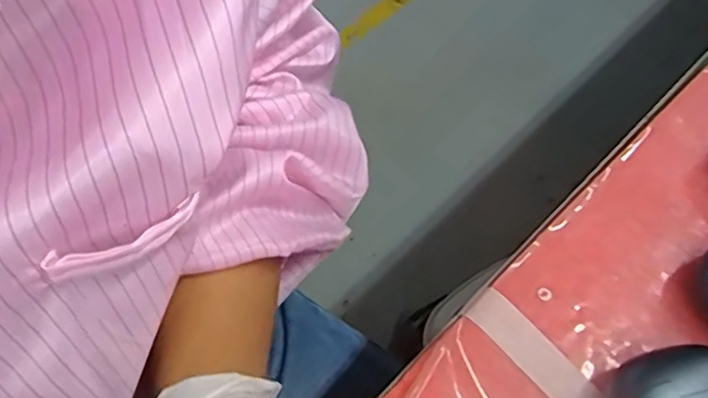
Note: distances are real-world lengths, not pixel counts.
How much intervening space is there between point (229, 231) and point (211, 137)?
0.092 metres

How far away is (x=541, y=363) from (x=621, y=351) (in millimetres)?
35

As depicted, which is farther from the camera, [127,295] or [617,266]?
[617,266]

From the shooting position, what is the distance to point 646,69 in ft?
7.252

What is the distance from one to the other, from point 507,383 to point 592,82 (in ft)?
7.502

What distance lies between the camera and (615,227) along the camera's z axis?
1.041 feet

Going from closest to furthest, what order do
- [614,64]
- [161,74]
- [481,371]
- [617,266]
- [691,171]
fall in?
[161,74], [481,371], [617,266], [691,171], [614,64]

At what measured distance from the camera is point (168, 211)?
160mm

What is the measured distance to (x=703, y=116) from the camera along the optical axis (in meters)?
0.356

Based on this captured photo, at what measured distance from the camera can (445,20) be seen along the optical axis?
8.702ft

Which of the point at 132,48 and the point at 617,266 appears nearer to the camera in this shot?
the point at 132,48

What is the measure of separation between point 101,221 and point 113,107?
0.031 metres

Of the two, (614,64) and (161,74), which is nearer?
(161,74)

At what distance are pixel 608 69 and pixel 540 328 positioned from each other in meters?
2.273

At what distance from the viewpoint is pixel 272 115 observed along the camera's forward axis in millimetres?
268

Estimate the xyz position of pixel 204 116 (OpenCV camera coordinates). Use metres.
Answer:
(-0.036, -0.020, 0.151)

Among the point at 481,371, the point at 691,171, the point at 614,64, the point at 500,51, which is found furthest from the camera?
the point at 500,51

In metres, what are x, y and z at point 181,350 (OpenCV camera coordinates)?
(-0.061, 0.053, 0.217)

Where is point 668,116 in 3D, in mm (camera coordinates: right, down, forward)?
(171, -45, 359)

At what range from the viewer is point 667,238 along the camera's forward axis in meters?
0.314

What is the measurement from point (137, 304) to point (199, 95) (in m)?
0.074

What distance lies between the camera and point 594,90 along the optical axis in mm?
2334

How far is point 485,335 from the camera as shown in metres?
0.283
